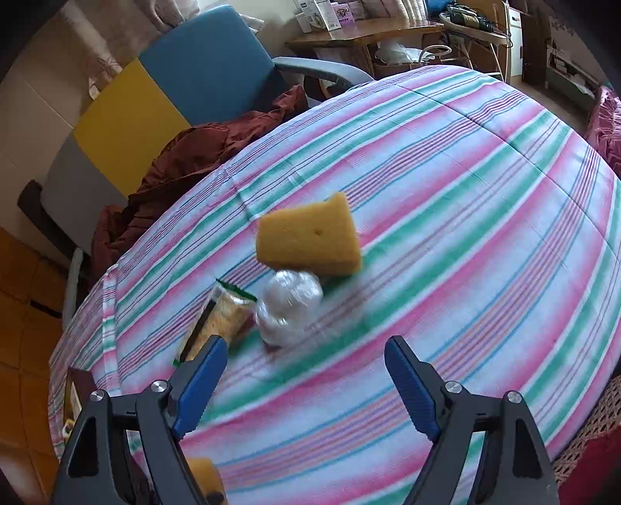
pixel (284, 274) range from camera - 17.5 centimeters
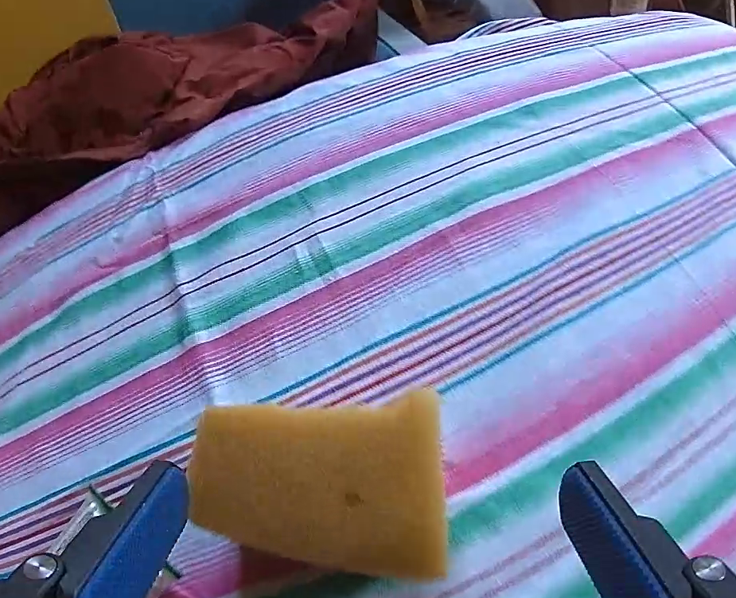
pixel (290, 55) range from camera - 39.7 centimeters
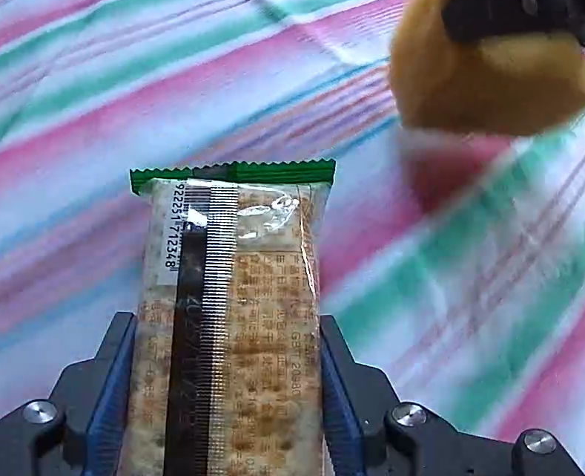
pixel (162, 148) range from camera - 15.7 centimeters
